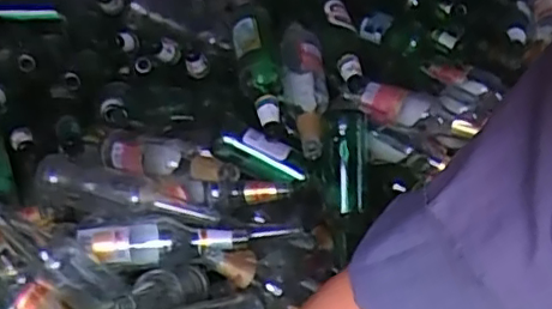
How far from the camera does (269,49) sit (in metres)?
1.06

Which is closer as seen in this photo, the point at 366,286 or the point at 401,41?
the point at 366,286

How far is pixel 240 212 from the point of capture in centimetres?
98.9

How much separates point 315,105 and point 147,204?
292 millimetres

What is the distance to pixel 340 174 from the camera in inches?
38.10

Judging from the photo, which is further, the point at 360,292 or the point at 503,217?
the point at 360,292

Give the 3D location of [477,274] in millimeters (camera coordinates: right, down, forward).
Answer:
(82, 49, 269)

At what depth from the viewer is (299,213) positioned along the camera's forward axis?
1.05 meters

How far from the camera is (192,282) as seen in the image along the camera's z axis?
1.00 m

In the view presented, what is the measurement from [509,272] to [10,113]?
36.16 inches

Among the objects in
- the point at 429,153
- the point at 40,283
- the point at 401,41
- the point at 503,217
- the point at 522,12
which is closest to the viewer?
the point at 503,217

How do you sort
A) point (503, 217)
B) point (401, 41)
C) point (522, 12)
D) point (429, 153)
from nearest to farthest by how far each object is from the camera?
point (503, 217)
point (429, 153)
point (401, 41)
point (522, 12)

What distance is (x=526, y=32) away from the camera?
1.28 metres

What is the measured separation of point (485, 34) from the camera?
1240 mm

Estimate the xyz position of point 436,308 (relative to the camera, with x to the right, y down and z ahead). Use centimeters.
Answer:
(6.8, 6.6, 28.1)

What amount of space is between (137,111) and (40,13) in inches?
17.49

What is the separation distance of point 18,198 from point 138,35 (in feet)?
1.13

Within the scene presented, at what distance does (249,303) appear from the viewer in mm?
890

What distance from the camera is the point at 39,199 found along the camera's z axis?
945 millimetres

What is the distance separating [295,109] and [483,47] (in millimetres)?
525

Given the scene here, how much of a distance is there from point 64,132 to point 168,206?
0.19 metres

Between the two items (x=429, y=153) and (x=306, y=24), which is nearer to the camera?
(x=429, y=153)

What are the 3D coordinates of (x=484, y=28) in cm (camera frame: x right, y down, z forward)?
(38.7, -23.5, 123.8)
